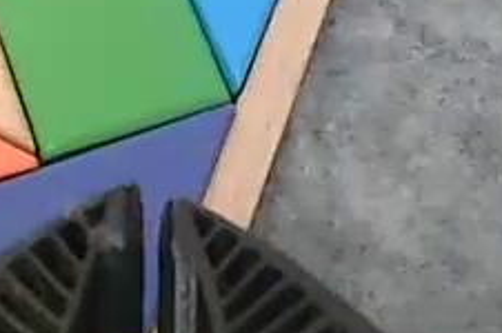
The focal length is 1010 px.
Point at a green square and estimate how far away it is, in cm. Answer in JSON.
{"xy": [105, 43], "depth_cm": 18.5}
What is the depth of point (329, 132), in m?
0.19
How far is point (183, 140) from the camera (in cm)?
17.9
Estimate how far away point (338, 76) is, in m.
0.19
